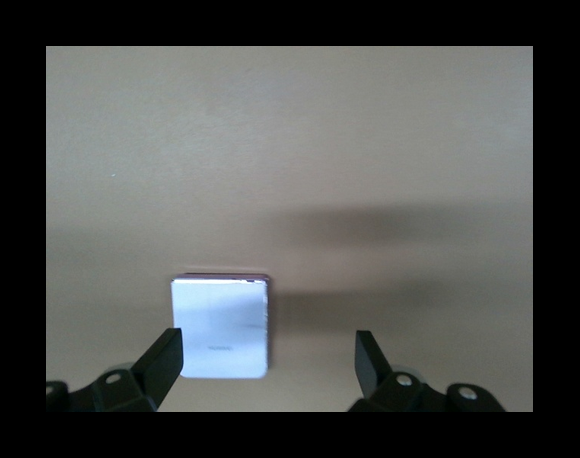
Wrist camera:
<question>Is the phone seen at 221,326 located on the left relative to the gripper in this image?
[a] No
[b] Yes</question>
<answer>[b]</answer>
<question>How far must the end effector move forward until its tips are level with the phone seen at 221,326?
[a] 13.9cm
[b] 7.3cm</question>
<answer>[b]</answer>
